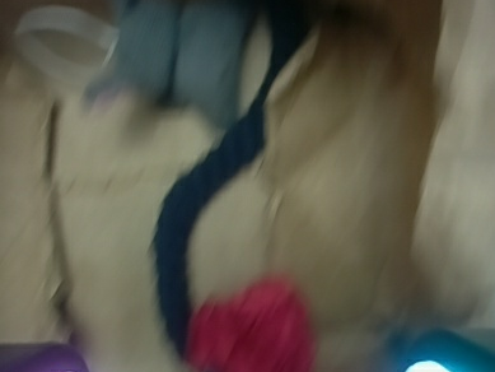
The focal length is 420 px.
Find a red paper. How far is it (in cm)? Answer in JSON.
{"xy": [252, 338], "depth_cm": 17.3}
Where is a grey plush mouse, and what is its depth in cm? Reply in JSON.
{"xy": [181, 43], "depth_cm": 16.6}
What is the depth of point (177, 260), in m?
0.196
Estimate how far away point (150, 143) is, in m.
0.200
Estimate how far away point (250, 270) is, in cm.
21.3
